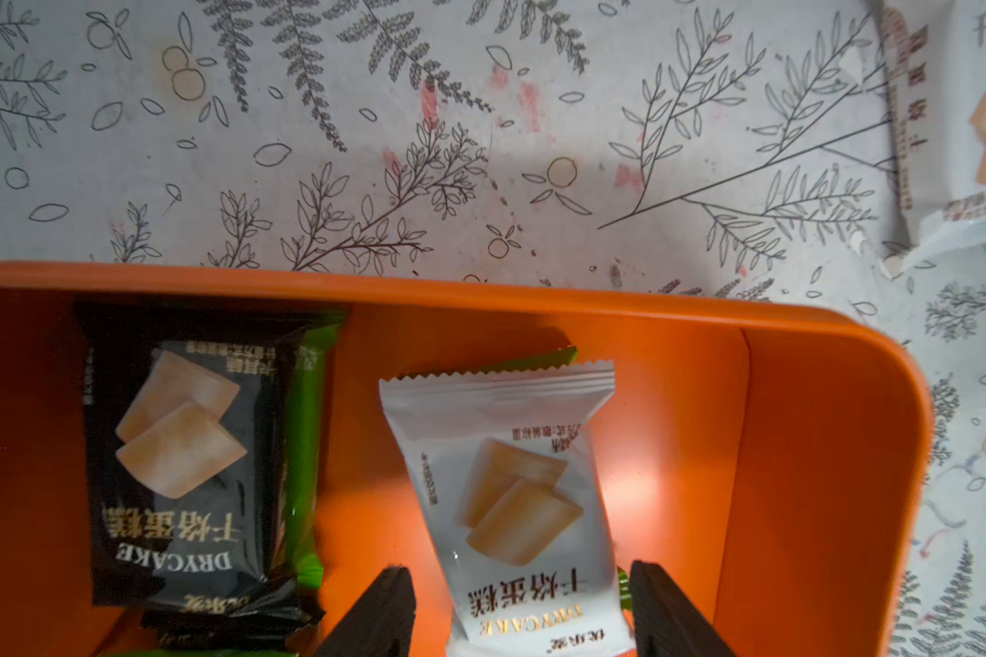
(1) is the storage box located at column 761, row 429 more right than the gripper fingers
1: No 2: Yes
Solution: 2
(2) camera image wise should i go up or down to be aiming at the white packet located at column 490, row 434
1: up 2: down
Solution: 1
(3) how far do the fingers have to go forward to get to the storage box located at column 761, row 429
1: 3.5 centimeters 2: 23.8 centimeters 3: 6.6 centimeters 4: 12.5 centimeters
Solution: 1
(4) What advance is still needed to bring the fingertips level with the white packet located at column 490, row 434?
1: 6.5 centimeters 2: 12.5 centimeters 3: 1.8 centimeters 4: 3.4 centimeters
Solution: 3
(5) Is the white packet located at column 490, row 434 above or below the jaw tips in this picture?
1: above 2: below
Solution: 1
